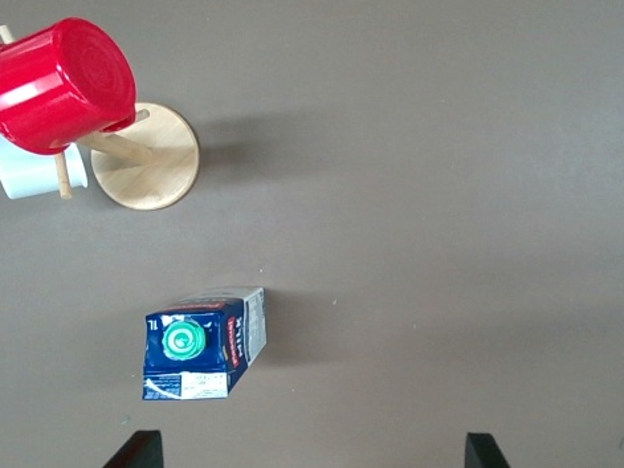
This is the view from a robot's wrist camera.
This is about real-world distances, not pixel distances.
Pixel x=599, y=23 and pixel x=281, y=300 sit about 50 cm from each other.
Measured point to point, pixel x=134, y=216 and pixel x=505, y=145 are 46 cm apart.
The z-distance from the camera to pixel x=599, y=23 is 60 cm.
The distance separating pixel x=301, y=100 and pixel x=1, y=249 is roughly 41 cm.
From the viewpoint of this photo, pixel x=281, y=300 is 63 cm away.
The camera is separated from pixel x=505, y=145 by 61 cm.
